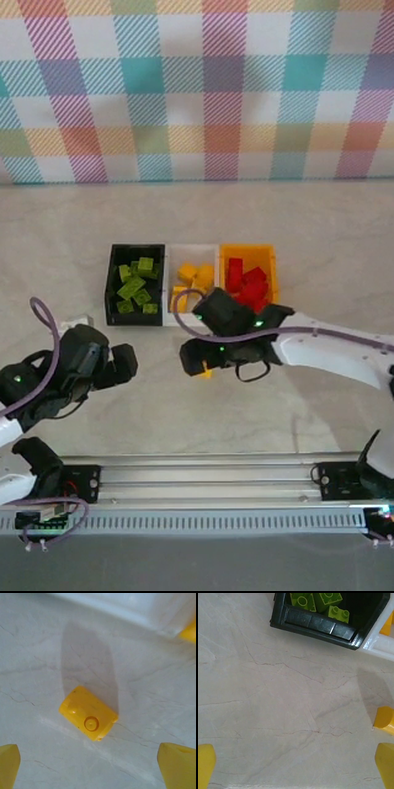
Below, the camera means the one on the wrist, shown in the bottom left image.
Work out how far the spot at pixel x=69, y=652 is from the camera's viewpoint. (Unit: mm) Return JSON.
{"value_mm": 167}
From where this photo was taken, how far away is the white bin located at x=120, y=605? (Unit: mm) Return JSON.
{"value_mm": 121}
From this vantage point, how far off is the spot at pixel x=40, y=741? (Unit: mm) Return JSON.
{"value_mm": 179}
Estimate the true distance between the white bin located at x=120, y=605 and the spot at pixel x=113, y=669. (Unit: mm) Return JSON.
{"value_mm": 58}
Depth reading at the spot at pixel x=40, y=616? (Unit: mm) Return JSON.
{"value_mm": 169}
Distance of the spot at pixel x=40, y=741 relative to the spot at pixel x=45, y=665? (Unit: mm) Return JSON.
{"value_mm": 88}
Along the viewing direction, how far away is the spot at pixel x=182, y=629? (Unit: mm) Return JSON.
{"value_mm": 115}
